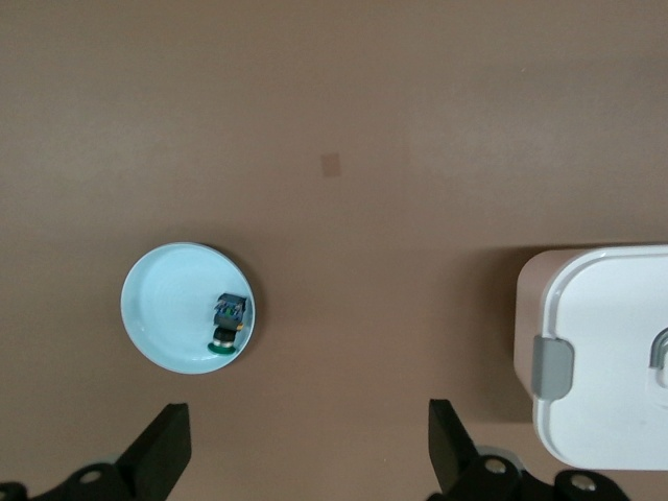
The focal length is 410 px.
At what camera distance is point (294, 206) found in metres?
0.54

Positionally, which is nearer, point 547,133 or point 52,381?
point 547,133

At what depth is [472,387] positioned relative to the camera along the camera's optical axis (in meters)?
0.57

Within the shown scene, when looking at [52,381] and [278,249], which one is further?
[52,381]

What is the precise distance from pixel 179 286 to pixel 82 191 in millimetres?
181

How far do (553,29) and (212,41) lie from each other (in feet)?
1.37

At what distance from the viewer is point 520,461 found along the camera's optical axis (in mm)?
590

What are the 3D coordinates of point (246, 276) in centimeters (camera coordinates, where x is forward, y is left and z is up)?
(55.5, 12.4, -2.9)

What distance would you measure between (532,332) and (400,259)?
0.608 feet

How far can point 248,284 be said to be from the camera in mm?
556

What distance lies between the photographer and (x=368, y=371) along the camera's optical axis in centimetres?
57.3

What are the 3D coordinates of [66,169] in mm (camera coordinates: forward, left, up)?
(538, 364, 115)

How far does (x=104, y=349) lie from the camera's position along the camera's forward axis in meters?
0.58

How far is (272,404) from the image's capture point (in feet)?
1.93

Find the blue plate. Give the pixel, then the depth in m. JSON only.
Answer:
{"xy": [167, 303], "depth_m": 0.563}

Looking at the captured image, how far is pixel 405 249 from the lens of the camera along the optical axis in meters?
0.54

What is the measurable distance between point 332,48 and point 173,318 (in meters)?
0.42

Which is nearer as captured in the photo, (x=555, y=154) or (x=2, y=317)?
(x=555, y=154)
